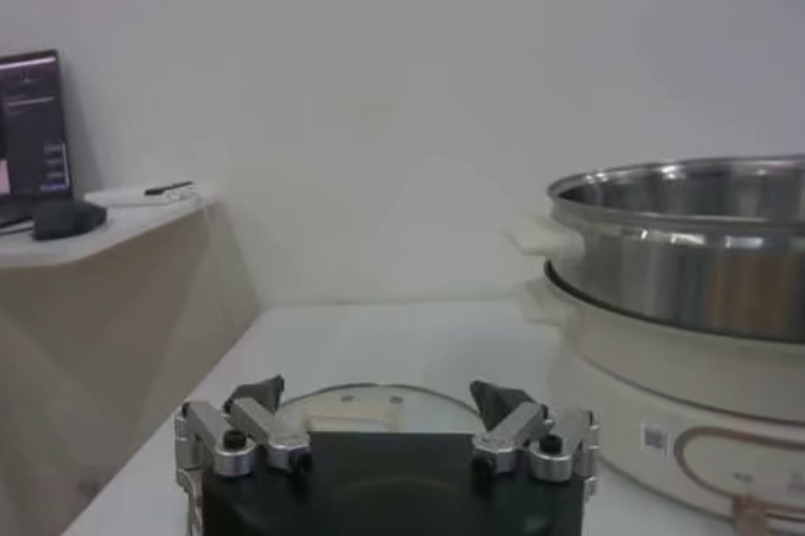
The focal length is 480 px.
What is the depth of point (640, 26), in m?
0.626
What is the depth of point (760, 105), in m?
0.622
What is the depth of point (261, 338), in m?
0.735
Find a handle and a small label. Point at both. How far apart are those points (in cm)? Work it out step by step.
Handle: at (541, 236), depth ≈ 38.2 cm
Small label: at (655, 436), depth ≈ 35.1 cm
Difference across the image ≈ 16.6 cm
Depth difference = 38.2 - 35.1 = 3.1 cm
Distance = √(difference across the image² + depth difference²) = √(16.6² + 3.1²) = 16.9 cm
